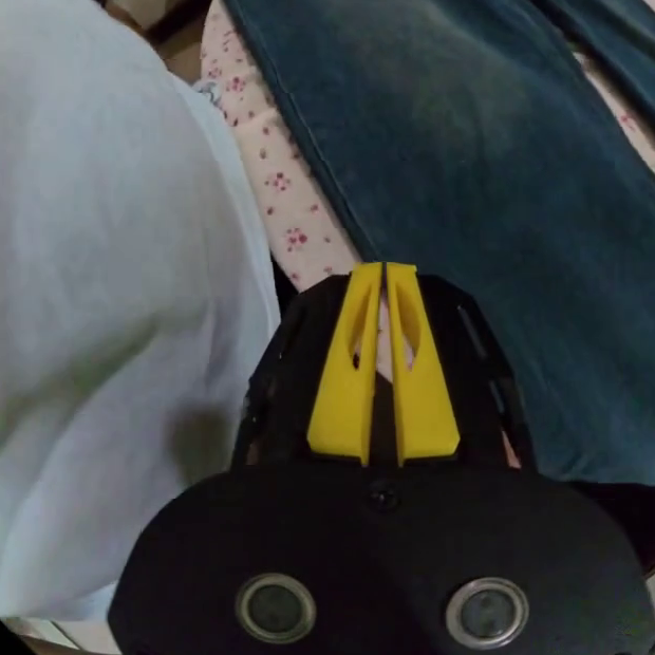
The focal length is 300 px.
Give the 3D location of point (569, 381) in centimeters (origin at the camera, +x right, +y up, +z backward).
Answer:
(17.1, -4.8, -16.8)

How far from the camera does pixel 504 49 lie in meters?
0.142

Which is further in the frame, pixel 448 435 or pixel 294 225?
pixel 294 225

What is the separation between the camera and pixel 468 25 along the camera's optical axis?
14.5 centimetres

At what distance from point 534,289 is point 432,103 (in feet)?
0.515

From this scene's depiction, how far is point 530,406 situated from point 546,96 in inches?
9.70

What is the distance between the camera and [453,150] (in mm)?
169

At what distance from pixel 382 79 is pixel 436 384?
227 mm

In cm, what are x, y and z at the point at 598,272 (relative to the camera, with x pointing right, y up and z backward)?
(19.3, 3.1, -15.2)

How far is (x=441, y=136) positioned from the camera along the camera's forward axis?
16.9 cm

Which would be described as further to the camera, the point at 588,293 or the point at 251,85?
the point at 251,85

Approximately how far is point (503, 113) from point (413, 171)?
3.48 inches

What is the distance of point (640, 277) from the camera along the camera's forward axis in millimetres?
142

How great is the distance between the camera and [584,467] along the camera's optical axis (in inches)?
6.88

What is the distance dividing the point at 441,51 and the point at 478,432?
267 mm

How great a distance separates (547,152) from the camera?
0.491ft

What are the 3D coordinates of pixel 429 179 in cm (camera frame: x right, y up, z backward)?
(6.9, 10.1, -17.7)

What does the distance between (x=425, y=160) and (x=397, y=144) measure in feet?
0.077

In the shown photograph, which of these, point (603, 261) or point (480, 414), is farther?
point (603, 261)

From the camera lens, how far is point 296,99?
19.1 centimetres

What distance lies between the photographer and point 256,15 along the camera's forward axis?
0.184m
